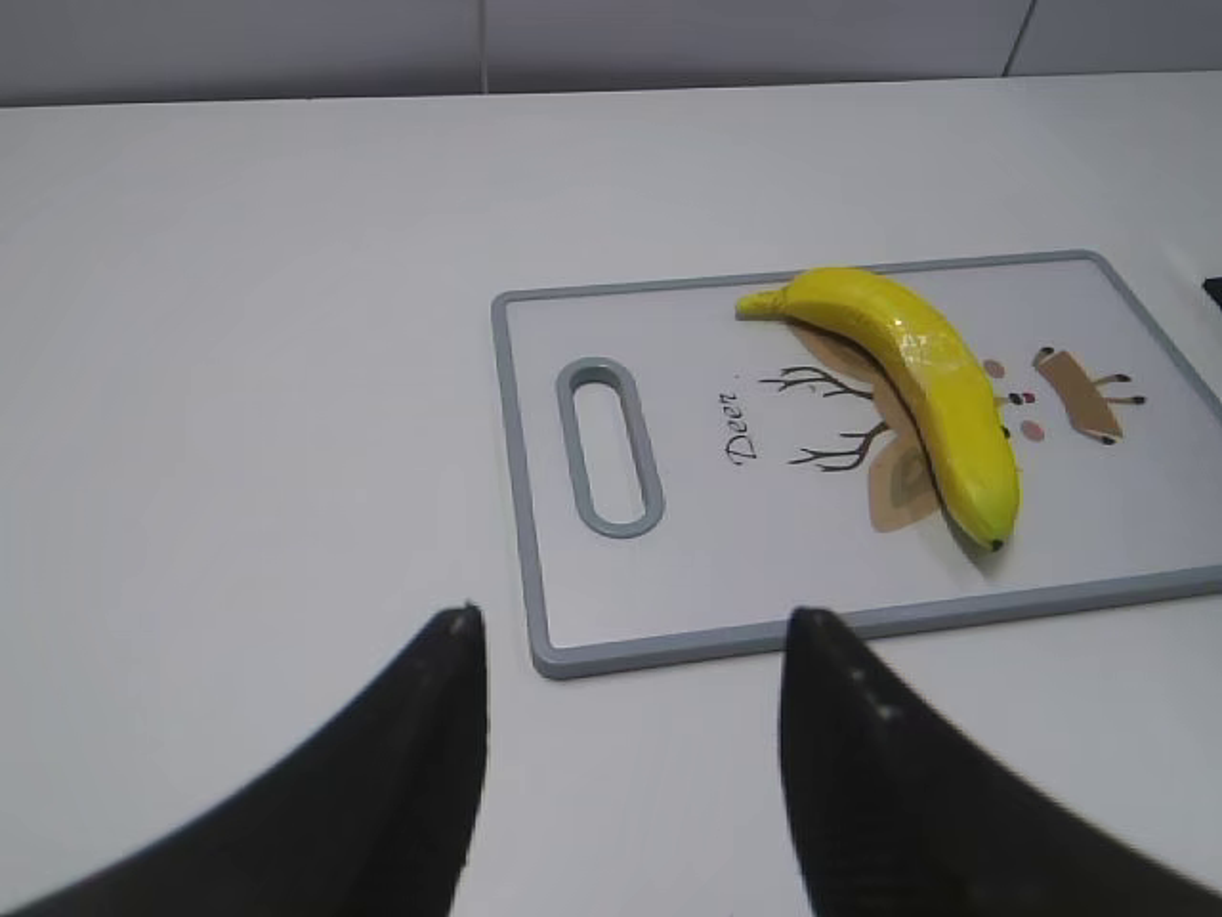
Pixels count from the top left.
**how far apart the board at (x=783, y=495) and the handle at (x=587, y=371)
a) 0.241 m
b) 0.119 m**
b

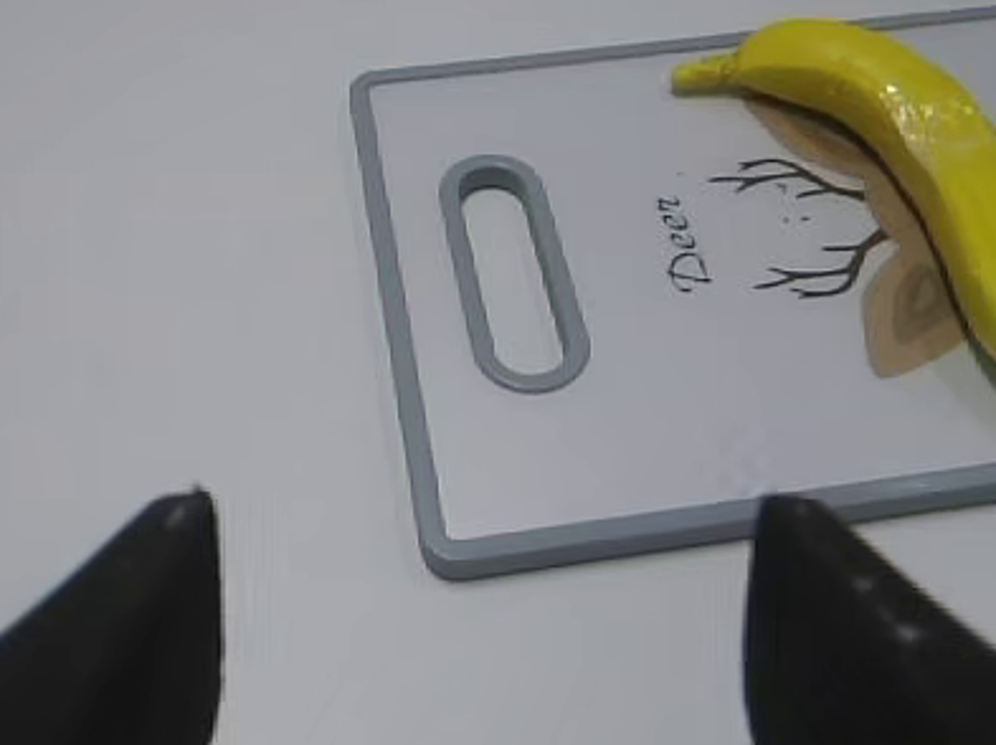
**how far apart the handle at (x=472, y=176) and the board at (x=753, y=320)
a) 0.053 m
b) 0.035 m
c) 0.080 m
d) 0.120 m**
d

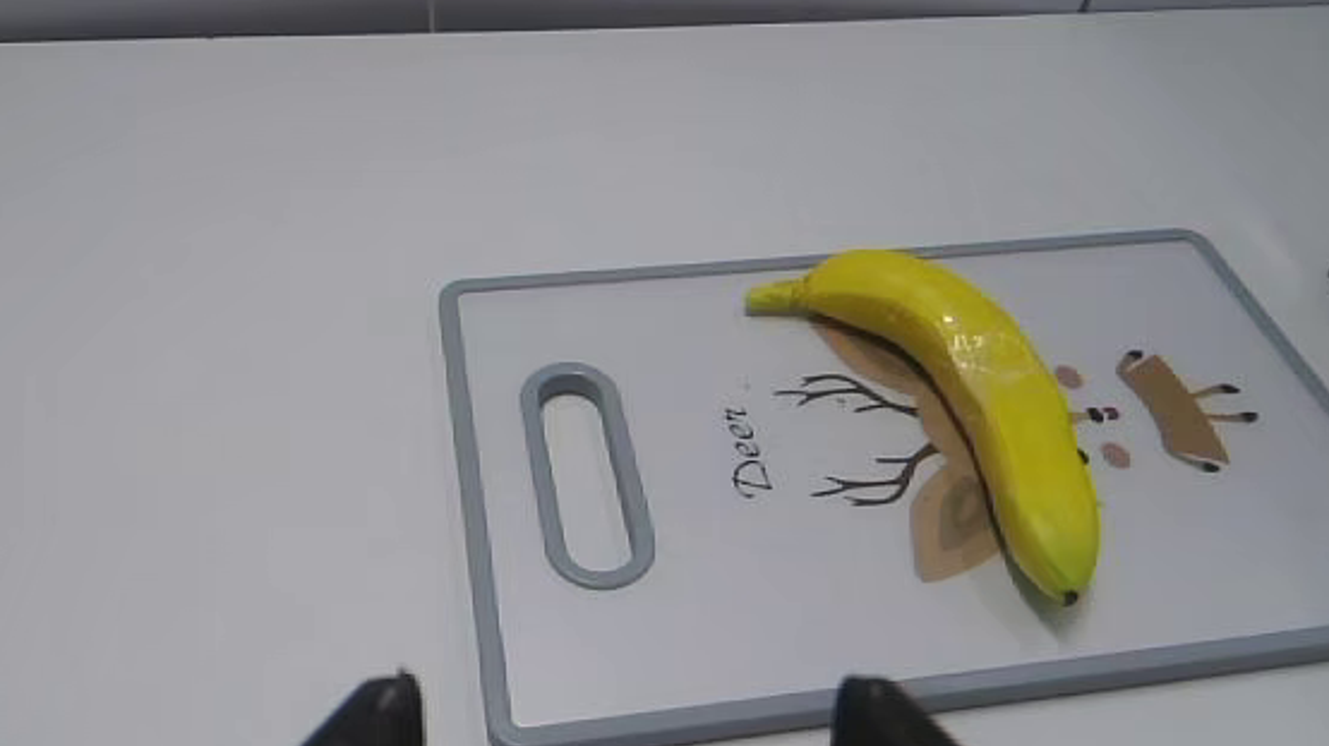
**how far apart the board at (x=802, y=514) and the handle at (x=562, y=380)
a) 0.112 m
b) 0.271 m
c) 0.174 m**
a

